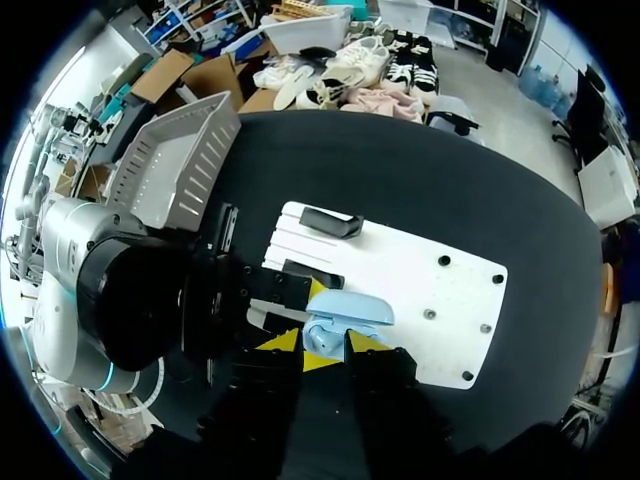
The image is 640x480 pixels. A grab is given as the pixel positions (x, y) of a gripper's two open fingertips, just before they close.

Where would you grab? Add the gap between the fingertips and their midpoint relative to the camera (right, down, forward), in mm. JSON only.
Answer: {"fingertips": [[327, 246], [338, 210]], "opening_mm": 43, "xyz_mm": [9, -26, 233]}

